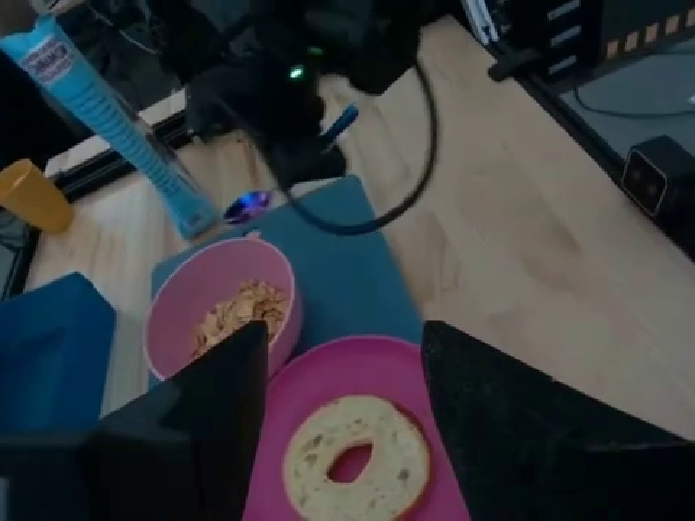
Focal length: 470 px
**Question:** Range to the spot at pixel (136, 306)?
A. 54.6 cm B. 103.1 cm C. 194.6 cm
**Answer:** A

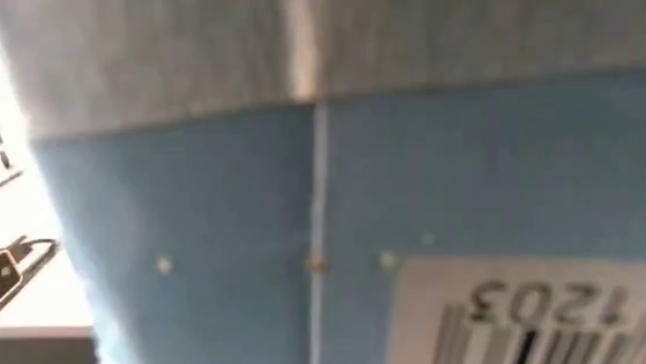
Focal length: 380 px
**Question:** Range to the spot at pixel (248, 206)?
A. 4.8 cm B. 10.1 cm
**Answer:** A

